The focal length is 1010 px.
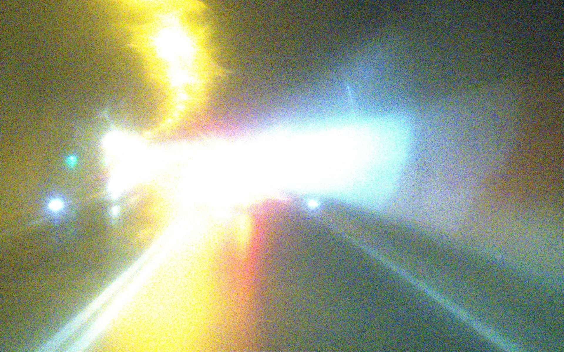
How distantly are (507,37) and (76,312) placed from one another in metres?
7.44

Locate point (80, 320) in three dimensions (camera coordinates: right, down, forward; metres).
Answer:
(-1.85, 1.36, 9.32)

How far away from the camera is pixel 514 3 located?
13.6 m

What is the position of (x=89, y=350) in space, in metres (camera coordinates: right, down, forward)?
(-1.56, 1.45, 8.26)

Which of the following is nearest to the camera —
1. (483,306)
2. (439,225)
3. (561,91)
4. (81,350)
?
(81,350)

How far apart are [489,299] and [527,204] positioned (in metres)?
3.94

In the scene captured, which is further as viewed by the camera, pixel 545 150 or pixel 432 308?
pixel 545 150

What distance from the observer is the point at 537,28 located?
12.9 m

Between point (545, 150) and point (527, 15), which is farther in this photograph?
point (527, 15)

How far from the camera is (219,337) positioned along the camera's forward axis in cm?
907

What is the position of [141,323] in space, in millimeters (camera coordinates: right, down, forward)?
(-1311, 1420, 9487)

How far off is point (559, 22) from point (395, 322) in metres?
4.52

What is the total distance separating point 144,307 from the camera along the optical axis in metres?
10.2

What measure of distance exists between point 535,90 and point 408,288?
3.29 metres

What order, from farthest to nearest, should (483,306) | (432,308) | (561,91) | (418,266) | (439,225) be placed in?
1. (439,225)
2. (418,266)
3. (561,91)
4. (432,308)
5. (483,306)

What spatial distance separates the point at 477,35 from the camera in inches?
606

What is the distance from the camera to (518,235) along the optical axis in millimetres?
13761

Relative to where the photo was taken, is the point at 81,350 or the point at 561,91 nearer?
the point at 81,350

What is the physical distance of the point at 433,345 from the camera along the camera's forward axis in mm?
8664

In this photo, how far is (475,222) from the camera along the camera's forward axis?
1637 centimetres

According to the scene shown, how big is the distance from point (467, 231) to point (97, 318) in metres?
8.51

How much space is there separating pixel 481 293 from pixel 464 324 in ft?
3.29

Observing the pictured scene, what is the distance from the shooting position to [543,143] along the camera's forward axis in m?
13.2
